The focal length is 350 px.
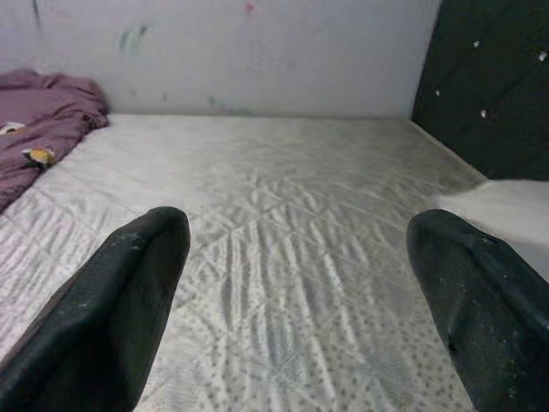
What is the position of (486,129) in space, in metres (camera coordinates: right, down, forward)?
(0.630, -0.232, 1.046)

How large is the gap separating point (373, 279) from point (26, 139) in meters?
1.042

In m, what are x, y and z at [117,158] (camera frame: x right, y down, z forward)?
(-0.476, -0.141, 1.030)

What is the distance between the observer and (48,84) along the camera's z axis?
123.4 centimetres

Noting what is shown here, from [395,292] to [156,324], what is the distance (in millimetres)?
617

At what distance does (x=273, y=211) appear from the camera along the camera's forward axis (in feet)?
2.732

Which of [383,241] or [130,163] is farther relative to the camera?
[130,163]

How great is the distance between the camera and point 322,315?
578mm

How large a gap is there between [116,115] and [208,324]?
1.073 meters

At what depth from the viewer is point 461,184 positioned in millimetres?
1004

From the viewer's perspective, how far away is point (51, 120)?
3.673 ft

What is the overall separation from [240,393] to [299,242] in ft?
1.118

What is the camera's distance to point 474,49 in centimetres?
109.2

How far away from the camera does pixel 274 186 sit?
93.4 centimetres

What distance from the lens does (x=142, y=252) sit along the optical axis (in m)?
0.072

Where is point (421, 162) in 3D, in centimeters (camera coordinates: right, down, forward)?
(46.1, -13.9, 111.6)

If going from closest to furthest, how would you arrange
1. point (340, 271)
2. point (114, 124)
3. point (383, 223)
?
point (340, 271) → point (383, 223) → point (114, 124)

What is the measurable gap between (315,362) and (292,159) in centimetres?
69.3

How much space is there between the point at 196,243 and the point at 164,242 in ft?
2.143

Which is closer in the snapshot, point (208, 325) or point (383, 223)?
point (208, 325)

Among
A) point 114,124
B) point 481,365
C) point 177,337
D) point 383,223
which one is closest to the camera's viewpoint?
point 481,365

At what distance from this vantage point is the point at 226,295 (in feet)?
1.979
